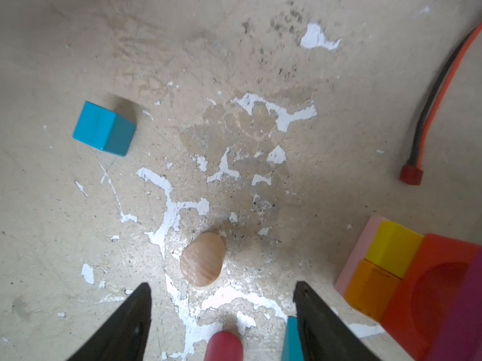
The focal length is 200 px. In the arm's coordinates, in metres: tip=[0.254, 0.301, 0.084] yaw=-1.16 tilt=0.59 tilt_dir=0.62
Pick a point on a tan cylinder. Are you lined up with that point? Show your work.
Tan cylinder: at (203, 259)
Where the gripper would land: (232, 255)
Offset right in the image ≈ -0.017 m
Offset up in the image ≈ 0.004 m
Image right, in the arm's axes = (cos(yaw), sin(yaw)) = (cos(-1.16), sin(-1.16)) = (0.399, -0.917)
Image up, in the arm's axes = (-sin(yaw), cos(yaw)) = (0.917, 0.399)
Move = offset right × image right + offset up × image up = -0.017 × (0.399, -0.917) + 0.004 × (0.917, 0.399) = (-0.003, 0.017) m
Goal = tip + move = (0.254, 0.301) + (-0.003, 0.017) = (0.251, 0.318) m
Length of the move = √((-0.003)² + 0.017²) = 0.017 m
Lined up (within 0.02 m)? 0.017 < 0.02, so yes
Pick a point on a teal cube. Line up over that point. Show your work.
Teal cube: at (103, 128)
Where the gripper would land: (232, 255)
Offset right in the image ≈ -0.095 m
Offset up in the image ≈ 0.094 m
Image right, in the arm's axes = (cos(yaw), sin(yaw)) = (cos(-1.16), sin(-1.16)) = (0.399, -0.917)
Image up, in the arm's axes = (-sin(yaw), cos(yaw)) = (0.917, 0.399)
Move = offset right × image right + offset up × image up = -0.095 × (0.399, -0.917) + 0.094 × (0.917, 0.399) = (0.048, 0.125) m
Goal = tip + move = (0.254, 0.301) + (0.048, 0.125) = (0.302, 0.426) m
Length of the move = √(0.048² + 0.125²) = 0.134 m
Lined up before moving (within 0.02 m)? 0.134 ≥ 0.02, so no
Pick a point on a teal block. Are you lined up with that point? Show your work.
Teal block: at (289, 339)
Where the gripper would land: (232, 255)
Offset right in the image ≈ 0.043 m
Offset up in the image ≈ -0.052 m
Image right, in the arm's axes = (cos(yaw), sin(yaw)) = (cos(-1.16), sin(-1.16)) = (0.399, -0.917)
Image up, in the arm's axes = (-sin(yaw), cos(yaw)) = (0.917, 0.399)
Move = offset right × image right + offset up × image up = 0.043 × (0.399, -0.917) + (-0.052) × (0.917, 0.399) = (-0.031, -0.060) m
Goal = tip + move = (0.254, 0.301) + (-0.031, -0.060) = (0.223, 0.241) m
Length of the move = √((-0.031)² + (-0.060)²) = 0.068 m
Lined up (within 0.02 m)? 0.068 ≥ 0.02, so no
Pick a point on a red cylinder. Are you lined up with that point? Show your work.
Red cylinder: at (223, 346)
Where the gripper would land: (232, 255)
Offset right in the image ≈ -0.006 m
Offset up in the image ≈ -0.059 m
Image right, in the arm's axes = (cos(yaw), sin(yaw)) = (cos(-1.16), sin(-1.16)) = (0.399, -0.917)
Image up, in the arm's axes = (-sin(yaw), cos(yaw)) = (0.917, 0.399)
Move = offset right × image right + offset up × image up = -0.006 × (0.399, -0.917) + (-0.059) × (0.917, 0.399) = (-0.056, -0.018) m
Goal = tip + move = (0.254, 0.301) + (-0.056, -0.018) = (0.198, 0.283) m
Length of the move = √((-0.056)² + (-0.018)²) = 0.059 m
Lined up (within 0.02 m)? 0.059 ≥ 0.02, so no
